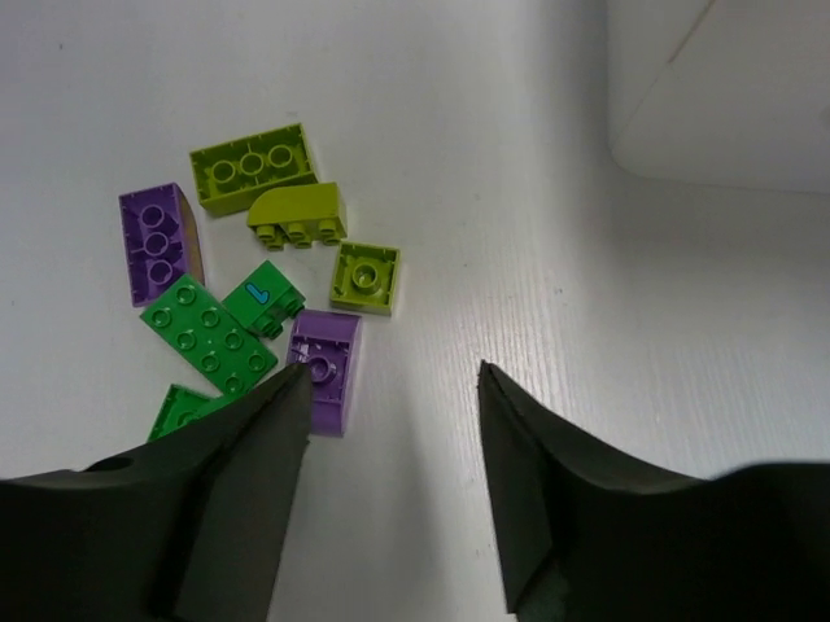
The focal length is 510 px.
(1) is the gripper right of the yellow-green lego at (235,171)?
Solution: yes
(2) In this wrist photo, which way must the purple brick at (157,217) be shifted sideways to sit at the horizontal centre?
Solution: right
(3) Does a forward move of 30 cm take the gripper's fingertips past the purple brick at (157,217)?
Solution: yes
